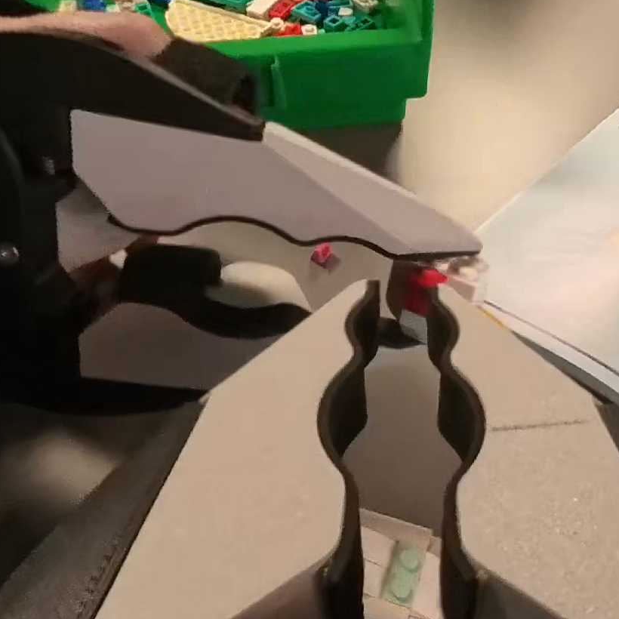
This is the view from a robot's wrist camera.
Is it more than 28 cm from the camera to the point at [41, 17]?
Nope.
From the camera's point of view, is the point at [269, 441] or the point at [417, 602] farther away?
point at [417, 602]
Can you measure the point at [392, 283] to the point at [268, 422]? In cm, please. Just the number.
8.3
